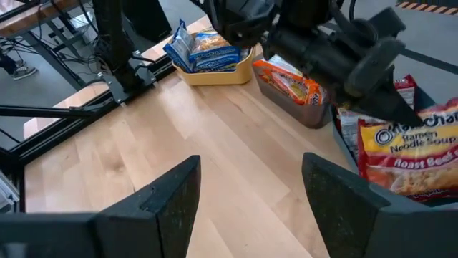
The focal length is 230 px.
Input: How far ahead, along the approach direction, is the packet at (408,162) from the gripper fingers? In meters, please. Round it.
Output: 0.16
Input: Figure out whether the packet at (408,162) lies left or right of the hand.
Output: right
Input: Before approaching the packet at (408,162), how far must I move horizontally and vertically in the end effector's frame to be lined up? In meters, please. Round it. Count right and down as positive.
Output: [0.22, 0.09]
